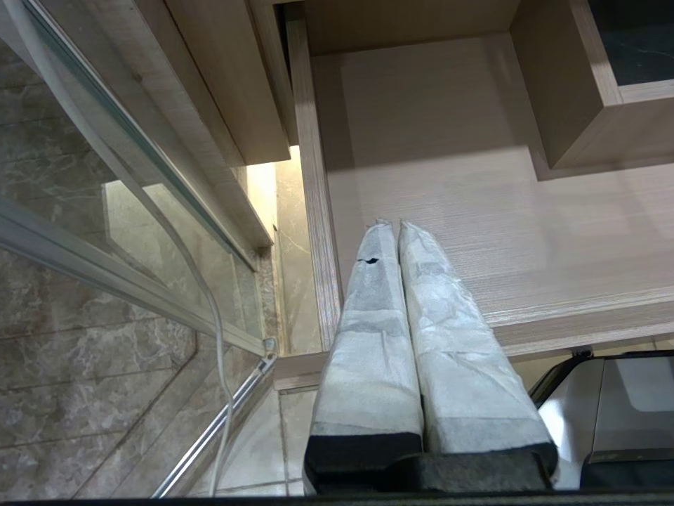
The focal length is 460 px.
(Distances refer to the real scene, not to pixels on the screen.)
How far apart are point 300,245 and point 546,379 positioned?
1.346 ft

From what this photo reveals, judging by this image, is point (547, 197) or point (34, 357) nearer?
point (547, 197)

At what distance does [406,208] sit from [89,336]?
49.1 cm

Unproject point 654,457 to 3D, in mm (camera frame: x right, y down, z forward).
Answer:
(300, 193, 400)

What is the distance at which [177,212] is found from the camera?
1.258 feet

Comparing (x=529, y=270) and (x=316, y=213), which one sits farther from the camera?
(x=529, y=270)

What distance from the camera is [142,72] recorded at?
0.310m

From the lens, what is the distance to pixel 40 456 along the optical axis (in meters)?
0.588

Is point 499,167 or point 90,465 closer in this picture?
point 499,167

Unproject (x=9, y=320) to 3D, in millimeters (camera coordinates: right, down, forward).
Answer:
(-476, 99, 657)

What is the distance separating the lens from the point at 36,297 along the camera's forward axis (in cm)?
66.6

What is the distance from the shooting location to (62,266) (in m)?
0.206

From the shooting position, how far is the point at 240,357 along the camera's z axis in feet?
1.995

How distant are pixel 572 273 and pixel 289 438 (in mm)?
424

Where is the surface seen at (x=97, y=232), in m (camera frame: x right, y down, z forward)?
(-0.129, -0.010, 0.244)

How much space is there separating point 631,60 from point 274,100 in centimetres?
32.3

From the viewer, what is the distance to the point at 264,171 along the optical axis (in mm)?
664

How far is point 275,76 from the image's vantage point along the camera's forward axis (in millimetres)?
409

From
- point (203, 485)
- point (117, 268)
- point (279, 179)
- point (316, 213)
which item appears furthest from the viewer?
point (279, 179)

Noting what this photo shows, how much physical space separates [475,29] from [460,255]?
26.4 cm

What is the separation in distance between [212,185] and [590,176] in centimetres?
40.2

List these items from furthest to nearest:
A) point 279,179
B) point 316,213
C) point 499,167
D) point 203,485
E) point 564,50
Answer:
point 279,179, point 203,485, point 499,167, point 564,50, point 316,213

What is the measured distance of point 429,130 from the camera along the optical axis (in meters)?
0.486
